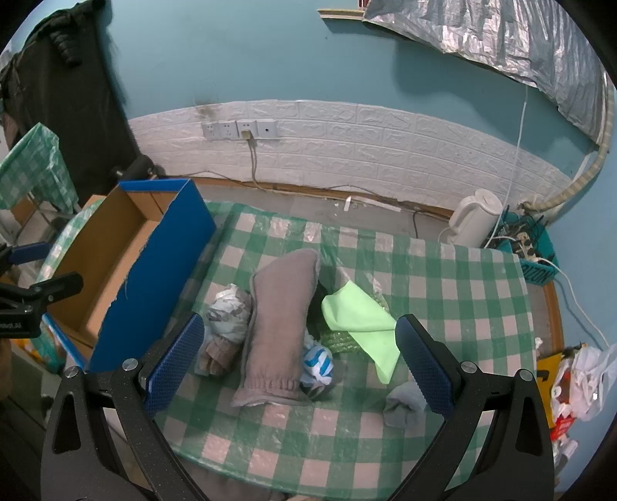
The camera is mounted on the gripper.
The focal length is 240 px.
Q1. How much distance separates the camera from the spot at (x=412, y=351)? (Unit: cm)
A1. ~8.8 cm

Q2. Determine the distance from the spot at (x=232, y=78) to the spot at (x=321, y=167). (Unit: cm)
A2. ~48.7 cm

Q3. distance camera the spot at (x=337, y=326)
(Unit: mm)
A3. ~288 mm

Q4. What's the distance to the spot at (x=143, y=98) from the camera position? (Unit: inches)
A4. ~29.7 in

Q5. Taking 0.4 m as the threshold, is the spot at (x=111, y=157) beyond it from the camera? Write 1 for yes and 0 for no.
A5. 1

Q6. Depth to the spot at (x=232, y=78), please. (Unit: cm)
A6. ~66.1 cm

